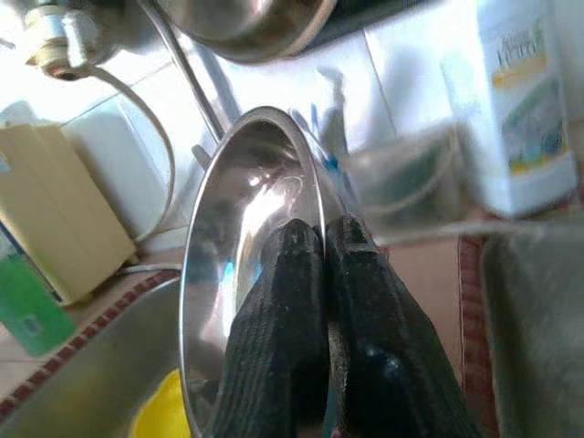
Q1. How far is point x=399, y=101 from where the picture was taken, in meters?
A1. 0.420 meters

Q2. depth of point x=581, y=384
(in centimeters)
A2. 29.0 centimeters

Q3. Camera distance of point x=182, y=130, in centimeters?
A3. 54.8 centimeters

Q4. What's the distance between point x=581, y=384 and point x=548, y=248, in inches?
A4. 4.3 inches

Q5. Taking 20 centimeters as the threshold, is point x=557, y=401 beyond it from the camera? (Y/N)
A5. Y

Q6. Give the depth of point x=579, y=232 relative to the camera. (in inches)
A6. 12.1 inches

